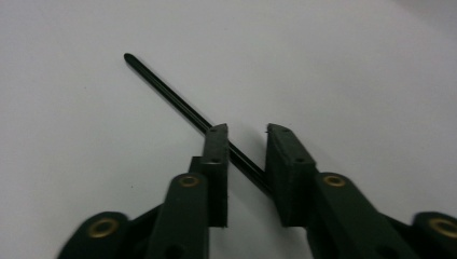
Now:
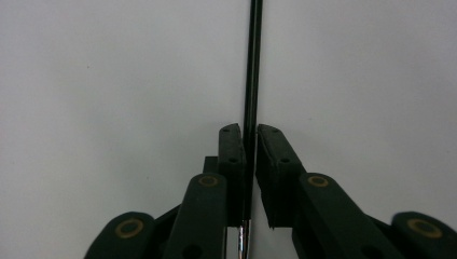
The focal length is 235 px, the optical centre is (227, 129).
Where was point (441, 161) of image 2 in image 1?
[420, 158]
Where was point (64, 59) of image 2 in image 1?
[61, 83]
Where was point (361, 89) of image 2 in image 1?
[332, 98]
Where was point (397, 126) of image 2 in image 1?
[371, 128]
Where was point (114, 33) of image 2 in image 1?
[111, 62]
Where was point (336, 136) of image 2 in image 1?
[317, 139]
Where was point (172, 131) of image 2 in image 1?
[158, 141]
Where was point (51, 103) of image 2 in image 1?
[40, 119]
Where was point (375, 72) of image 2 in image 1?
[341, 85]
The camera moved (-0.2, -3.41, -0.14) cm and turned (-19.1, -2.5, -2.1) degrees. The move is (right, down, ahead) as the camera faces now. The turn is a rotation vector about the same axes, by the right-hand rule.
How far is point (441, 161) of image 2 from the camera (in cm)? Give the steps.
In image 1: (420, 158)
Lens distortion: small
Without the rotation = (420, 158) rotated by (19.1, 2.5, 2.1) degrees = (440, 86)
Shift in y = 86 − 161 = -75 px
Pixels from centre = 86 − 129 = -43 px
Depth = (focal length × move down − pixels from centre × move ahead) ÷ shift = (235 × (-3.41) − (-43) × (-0.14)) ÷ (-75) = (-801.35 − 6.02) ÷ (-75) = -807.37 ÷ (-75) = 10.8 cm
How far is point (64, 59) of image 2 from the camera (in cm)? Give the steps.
In image 1: (61, 83)
Lens distortion: small
Without the rotation = (61, 83) rotated by (19.1, 2.5, 2.1) degrees = (58, -12)
Shift in y = -12 − 59 = -71 px
Pixels from centre = -12 − 129 = -141 px
Depth = (focal length × move down − pixels from centre × move ahead) ÷ shift = (235 × (-3.41) − (-141) × (-0.14)) ÷ (-71) = (-801.35 − 19.74) ÷ (-71) = -821.09 ÷ (-71) = 11.6 cm
